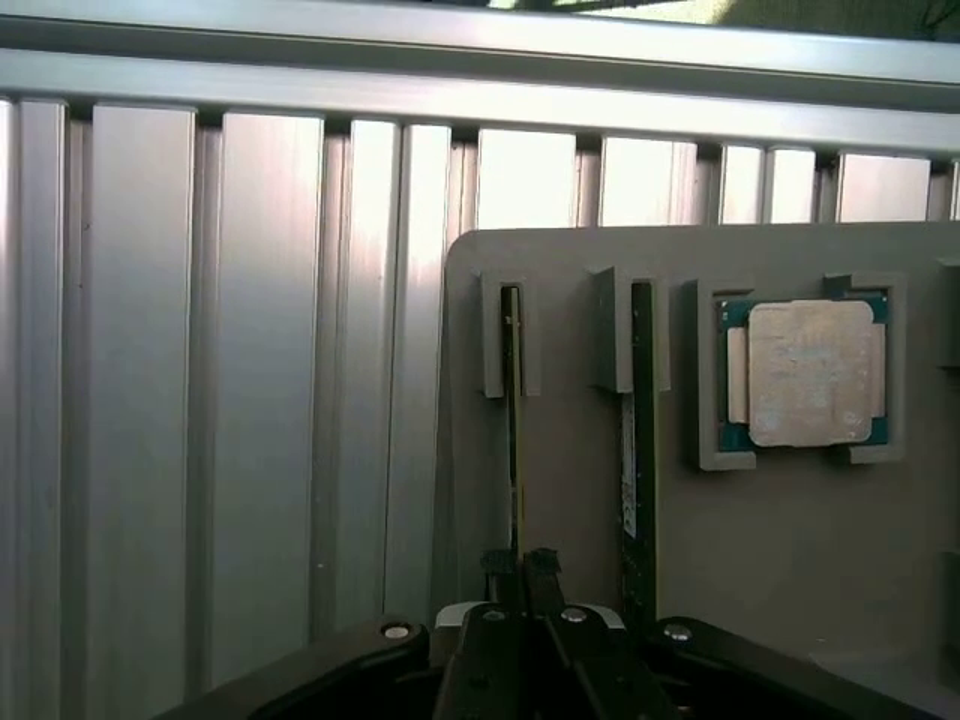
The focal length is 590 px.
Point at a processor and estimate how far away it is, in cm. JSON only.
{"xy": [810, 374], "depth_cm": 17.5}
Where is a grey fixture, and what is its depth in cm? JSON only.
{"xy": [780, 557], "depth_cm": 19.1}
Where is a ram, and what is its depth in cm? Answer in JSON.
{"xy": [513, 407], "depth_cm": 16.1}
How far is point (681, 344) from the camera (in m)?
0.18
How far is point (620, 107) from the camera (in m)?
0.19
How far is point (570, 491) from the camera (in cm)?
18.6
